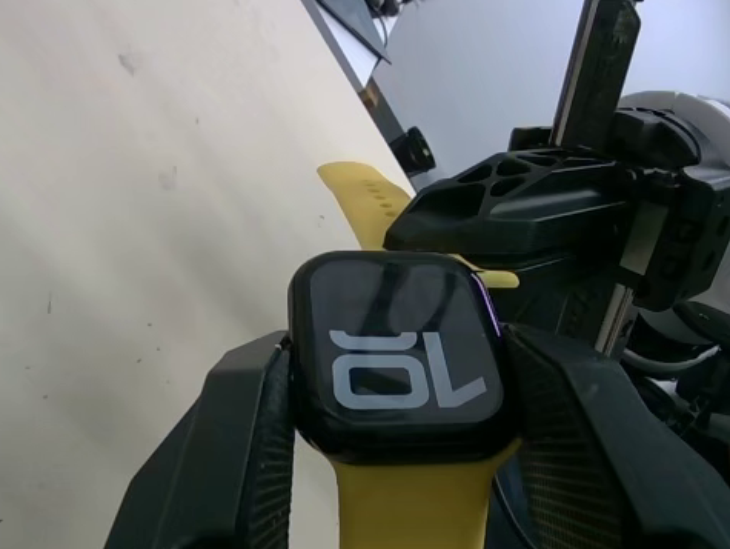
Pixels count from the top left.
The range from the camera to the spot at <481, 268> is 122 mm.
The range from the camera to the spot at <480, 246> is 120 mm.
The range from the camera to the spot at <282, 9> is 498 mm.
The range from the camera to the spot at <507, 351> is 95 mm.
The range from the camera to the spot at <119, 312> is 182 mm.
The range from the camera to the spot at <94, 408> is 159 mm.
